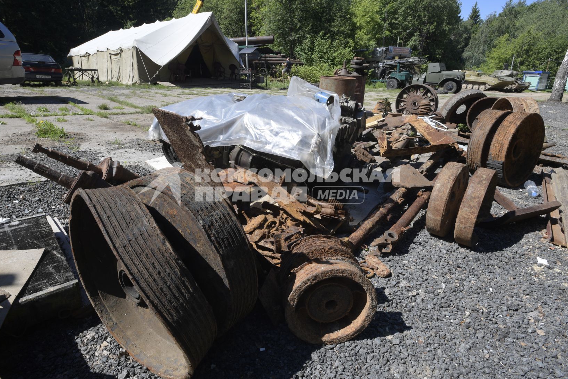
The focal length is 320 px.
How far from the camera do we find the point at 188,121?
3.18 metres

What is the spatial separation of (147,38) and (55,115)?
10.1m

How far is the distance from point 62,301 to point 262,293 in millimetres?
1379

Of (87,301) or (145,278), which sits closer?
(145,278)

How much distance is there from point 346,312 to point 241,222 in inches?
50.2

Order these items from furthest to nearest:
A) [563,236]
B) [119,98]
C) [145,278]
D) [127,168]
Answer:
1. [119,98]
2. [127,168]
3. [563,236]
4. [145,278]

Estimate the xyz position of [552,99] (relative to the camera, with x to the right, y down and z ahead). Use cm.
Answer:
(1422, -478, 1798)

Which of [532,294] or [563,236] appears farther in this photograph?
[563,236]

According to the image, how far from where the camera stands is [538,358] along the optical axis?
230 cm

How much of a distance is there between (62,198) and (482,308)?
181 inches

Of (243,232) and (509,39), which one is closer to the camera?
(243,232)

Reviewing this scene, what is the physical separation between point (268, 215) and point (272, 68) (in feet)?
76.6

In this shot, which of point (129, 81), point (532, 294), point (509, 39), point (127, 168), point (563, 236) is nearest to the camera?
point (532, 294)

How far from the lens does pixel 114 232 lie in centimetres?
165

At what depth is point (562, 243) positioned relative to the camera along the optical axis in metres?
3.70

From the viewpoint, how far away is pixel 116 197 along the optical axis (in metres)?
1.83

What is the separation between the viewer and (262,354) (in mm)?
2199

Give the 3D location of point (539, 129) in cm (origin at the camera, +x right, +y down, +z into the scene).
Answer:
(403, -96, 535)

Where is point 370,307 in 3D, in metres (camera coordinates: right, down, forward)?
(0.60, 0.82, 2.31)

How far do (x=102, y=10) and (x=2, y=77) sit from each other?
35917 millimetres

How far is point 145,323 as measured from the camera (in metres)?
2.18

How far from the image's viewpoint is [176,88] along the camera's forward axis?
17016mm

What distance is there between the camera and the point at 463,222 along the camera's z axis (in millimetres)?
3382
